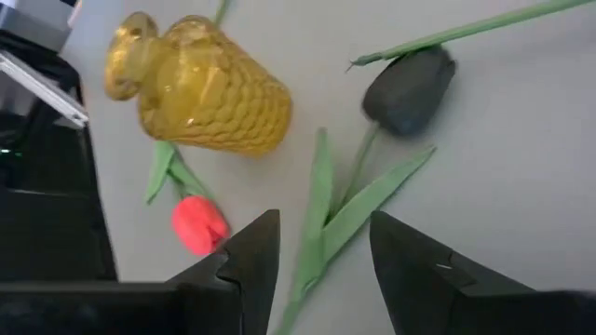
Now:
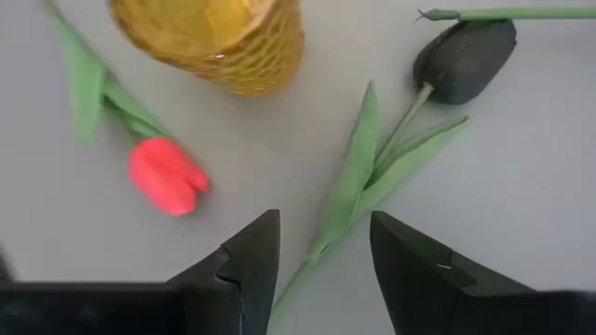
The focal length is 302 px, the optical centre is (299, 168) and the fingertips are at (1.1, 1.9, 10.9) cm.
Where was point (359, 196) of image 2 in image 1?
[321, 234]
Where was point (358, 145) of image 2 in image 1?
[317, 186]
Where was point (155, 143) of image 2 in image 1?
[189, 199]
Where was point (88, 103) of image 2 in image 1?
[158, 176]
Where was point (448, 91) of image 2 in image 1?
[395, 123]
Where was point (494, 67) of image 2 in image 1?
[437, 92]
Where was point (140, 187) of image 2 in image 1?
[176, 232]
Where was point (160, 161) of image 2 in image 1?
[190, 212]
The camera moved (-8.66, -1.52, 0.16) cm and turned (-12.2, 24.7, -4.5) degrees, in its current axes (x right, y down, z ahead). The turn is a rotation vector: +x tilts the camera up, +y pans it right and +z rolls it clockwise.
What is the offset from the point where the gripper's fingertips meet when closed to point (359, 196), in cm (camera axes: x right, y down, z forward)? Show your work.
In image 1: (321, 234)
Lens distortion: small
Without the rotation = (321, 234) rotated by (12.2, -24.7, 4.5) degrees = (184, 166)
Parallax in x = 184 - 359 = -175 px
Pixels from centre = 184 - 299 = -115 px
Depth = (focal length * move right - pixels from centre * move ahead) / parallax = (302 * (-8.66) - (-115) * 0.16) / (-175) = (-2615.32 - (-18.4)) / (-175) = -2596.92 / (-175) = 14.8 cm
Right of the camera = (x - centre x) * depth / focal length = (359 - 299) * 14.8 / 302 = 2.9 cm
Down from the camera = (y - centre y) * depth / focal length = (196 - 168) * 14.8 / 302 = 1.4 cm
Offset = (right, down, depth) - fingertips = (2.9, 1.4, 14.8) - (1.1, 1.9, 10.9) = (1.8, -0.5, 3.9) cm
Between the fingers? no
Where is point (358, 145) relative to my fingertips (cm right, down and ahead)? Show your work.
In image 1: (317, 186)
Lens distortion: small
Without the rotation = (317, 186) rotated by (12.2, -24.7, 4.5) degrees = (181, 115)
Parallax in x = 181 - 358 = -177 px
Pixels from centre = 181 - 299 = -118 px
Depth = (focal length * move right - pixels from centre * move ahead) / parallax = (302 * (-8.66) - (-118) * 0.16) / (-177) = (-2615.32 - (-18.88)) / (-177) = -2596.44 / (-177) = 14.7 cm
Right of the camera = (x - centre x) * depth / focal length = (358 - 299) * 14.7 / 302 = 2.9 cm
Down from the camera = (y - centre y) * depth / focal length = (145 - 168) * 14.7 / 302 = -1.1 cm
Offset = (right, down, depth) - fingertips = (2.9, -1.1, 14.7) - (1.1, 1.9, 10.9) = (1.8, -3.0, 3.8) cm
Between the fingers? no
